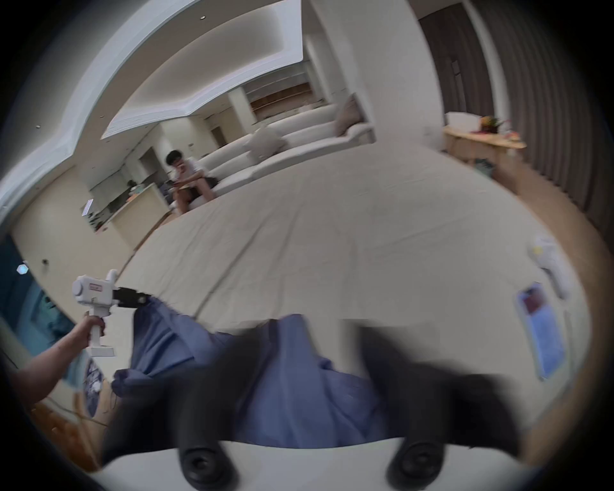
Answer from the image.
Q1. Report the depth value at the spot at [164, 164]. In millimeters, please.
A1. 3807 mm

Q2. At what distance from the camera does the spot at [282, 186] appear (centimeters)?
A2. 73.2 cm

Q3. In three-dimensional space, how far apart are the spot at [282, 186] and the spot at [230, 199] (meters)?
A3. 0.334 m

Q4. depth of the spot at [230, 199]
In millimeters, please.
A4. 880 mm

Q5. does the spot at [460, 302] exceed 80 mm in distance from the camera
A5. yes

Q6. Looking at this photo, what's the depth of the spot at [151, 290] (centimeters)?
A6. 49.9 cm

